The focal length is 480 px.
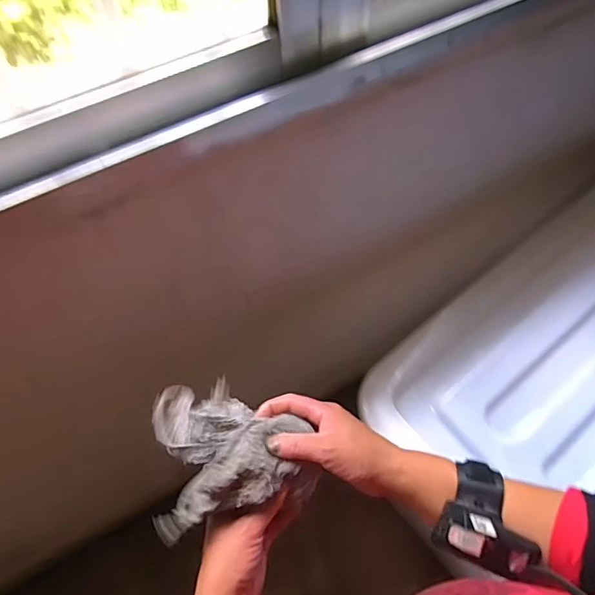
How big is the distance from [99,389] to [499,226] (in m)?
1.008

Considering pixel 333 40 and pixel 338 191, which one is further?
pixel 338 191

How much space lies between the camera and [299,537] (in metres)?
1.087

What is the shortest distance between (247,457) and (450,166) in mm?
600

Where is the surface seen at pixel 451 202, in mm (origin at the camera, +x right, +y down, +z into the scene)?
(262, -161, 811)

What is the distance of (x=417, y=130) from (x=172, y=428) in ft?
1.969

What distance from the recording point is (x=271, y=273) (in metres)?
0.913

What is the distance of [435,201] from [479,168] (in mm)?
91

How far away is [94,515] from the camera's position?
1.159 meters

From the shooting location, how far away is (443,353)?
73.9cm

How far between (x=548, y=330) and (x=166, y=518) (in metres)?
0.632

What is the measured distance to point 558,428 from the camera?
2.244 ft

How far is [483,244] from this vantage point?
32.09 inches

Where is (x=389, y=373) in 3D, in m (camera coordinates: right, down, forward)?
(0.142, 0.118, 0.734)

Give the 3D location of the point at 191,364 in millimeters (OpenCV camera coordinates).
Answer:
(-213, 135, 960)

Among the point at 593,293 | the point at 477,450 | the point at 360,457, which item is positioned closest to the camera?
the point at 360,457

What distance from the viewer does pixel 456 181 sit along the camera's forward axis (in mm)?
790

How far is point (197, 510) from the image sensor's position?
15.03 inches

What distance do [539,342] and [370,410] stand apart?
0.291 meters

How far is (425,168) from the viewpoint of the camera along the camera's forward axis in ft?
2.635

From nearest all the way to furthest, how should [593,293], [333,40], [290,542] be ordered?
[333,40]
[593,293]
[290,542]

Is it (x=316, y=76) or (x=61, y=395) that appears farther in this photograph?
(x=61, y=395)

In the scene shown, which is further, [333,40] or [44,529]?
[44,529]
